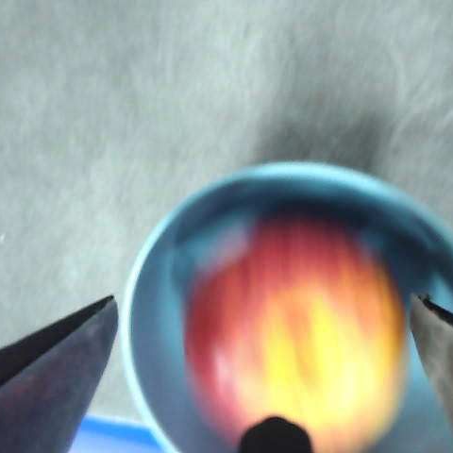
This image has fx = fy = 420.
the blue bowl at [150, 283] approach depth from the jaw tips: 1.7 centimeters
